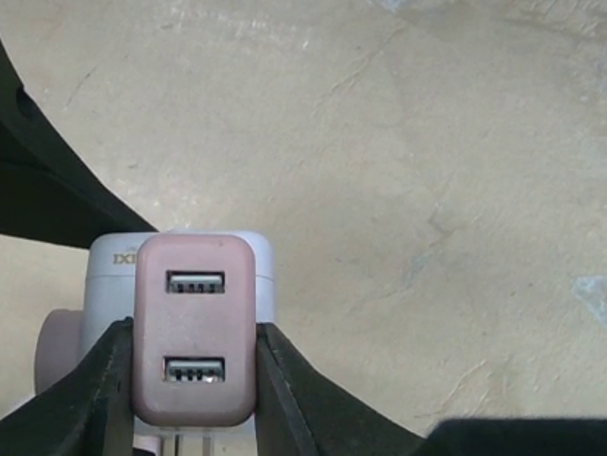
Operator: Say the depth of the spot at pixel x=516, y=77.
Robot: Maybe 30.8 centimetres.
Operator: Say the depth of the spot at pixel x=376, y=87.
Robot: Maybe 31.7 centimetres.
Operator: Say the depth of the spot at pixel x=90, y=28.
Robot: Maybe 34.3 centimetres.
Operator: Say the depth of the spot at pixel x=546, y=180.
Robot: Maybe 30.3 centimetres.
